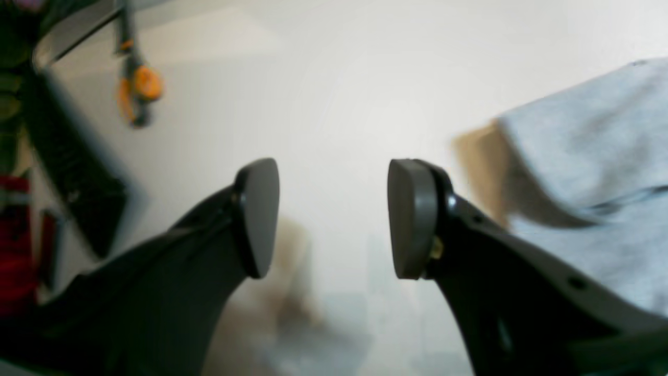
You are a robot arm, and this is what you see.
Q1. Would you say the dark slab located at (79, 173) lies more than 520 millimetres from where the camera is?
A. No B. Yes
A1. A.

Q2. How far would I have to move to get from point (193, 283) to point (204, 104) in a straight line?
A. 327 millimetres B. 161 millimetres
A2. A.

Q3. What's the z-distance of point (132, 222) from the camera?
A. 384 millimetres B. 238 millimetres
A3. A.

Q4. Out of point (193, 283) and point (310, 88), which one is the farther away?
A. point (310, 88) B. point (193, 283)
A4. A.

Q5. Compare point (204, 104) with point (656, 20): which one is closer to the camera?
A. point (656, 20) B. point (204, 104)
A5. A.

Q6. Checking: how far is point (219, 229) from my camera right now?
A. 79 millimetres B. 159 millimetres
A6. A.

